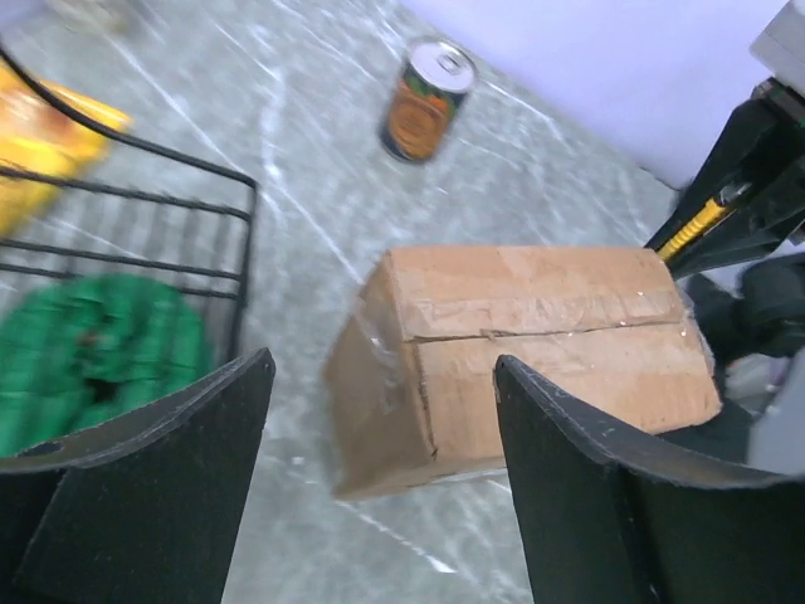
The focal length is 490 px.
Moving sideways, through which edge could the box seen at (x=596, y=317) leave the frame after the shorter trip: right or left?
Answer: Right.
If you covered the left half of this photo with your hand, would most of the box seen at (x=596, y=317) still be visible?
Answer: Yes.
